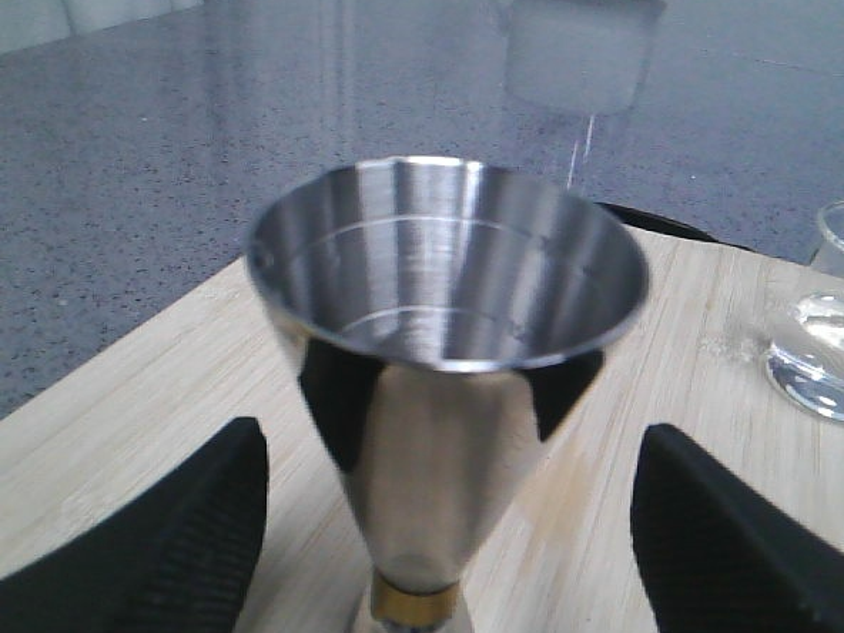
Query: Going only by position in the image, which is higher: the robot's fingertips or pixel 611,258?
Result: pixel 611,258
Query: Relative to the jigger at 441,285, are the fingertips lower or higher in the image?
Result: lower
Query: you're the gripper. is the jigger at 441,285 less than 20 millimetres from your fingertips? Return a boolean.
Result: false
